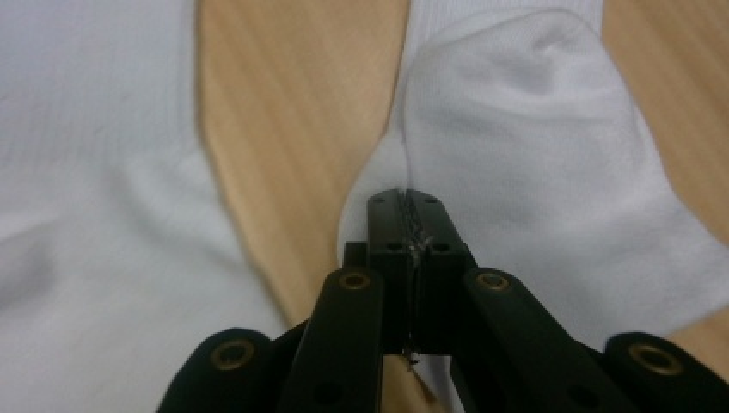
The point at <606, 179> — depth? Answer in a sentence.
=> The point at <606, 179> sits 11cm from the camera.
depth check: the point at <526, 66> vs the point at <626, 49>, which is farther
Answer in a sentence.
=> Given the point at <526, 66> and the point at <626, 49>, the farther one from the lens is the point at <626, 49>.
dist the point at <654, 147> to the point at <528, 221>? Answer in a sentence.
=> Between the point at <654, 147> and the point at <528, 221>, the distance is 7cm.
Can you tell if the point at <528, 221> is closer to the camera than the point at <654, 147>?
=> Yes
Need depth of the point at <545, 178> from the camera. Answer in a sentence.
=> The estimated depth of the point at <545, 178> from the camera is 10cm.
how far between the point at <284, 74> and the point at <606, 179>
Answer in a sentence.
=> Measured point to point, the point at <284, 74> and the point at <606, 179> are 10cm apart.
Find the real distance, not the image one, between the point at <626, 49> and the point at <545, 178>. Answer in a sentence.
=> The actual distance between the point at <626, 49> and the point at <545, 178> is close to 8cm.
